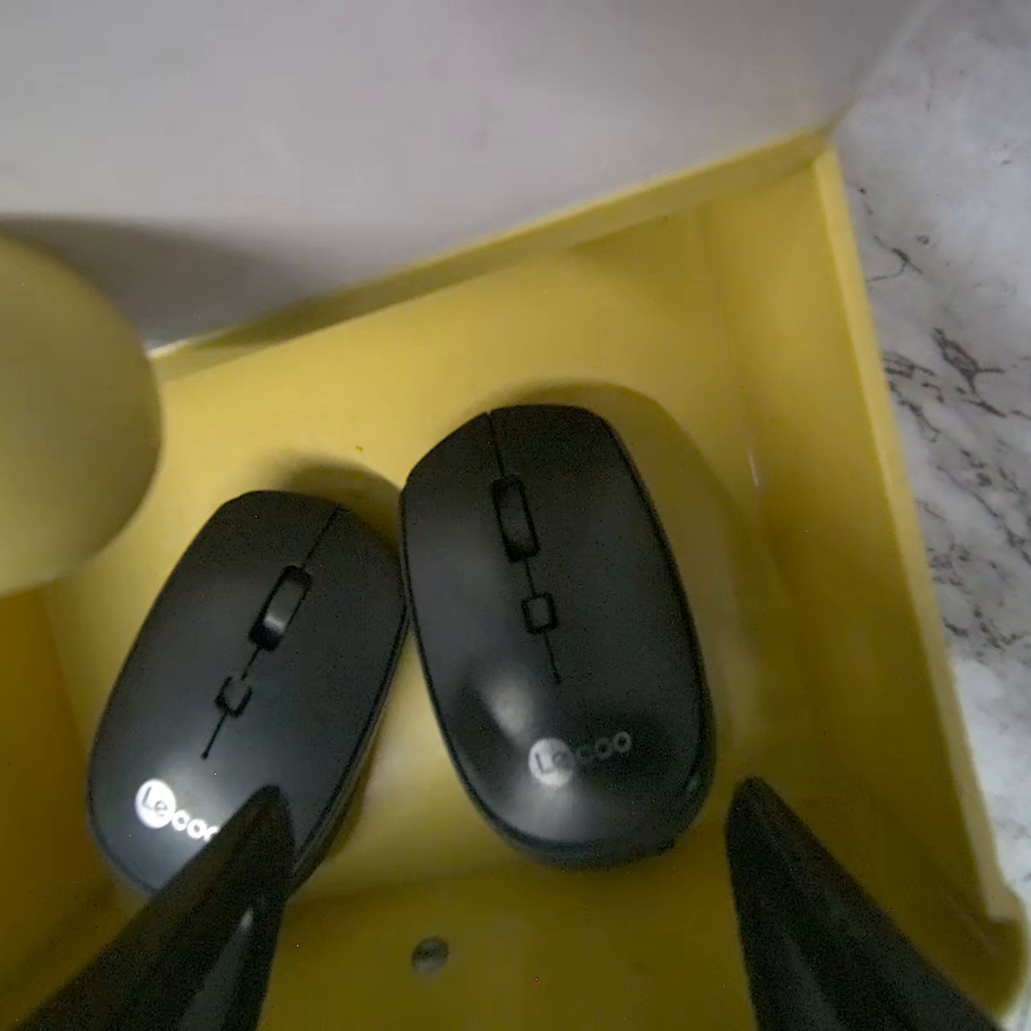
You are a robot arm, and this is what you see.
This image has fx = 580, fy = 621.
Please check if the black mouse at pixel (557, 638)'s width goes beyond 8 cm.
no
Camera distance of the black mouse at pixel (557, 638)? A rough figure will do.
approx. 12 cm
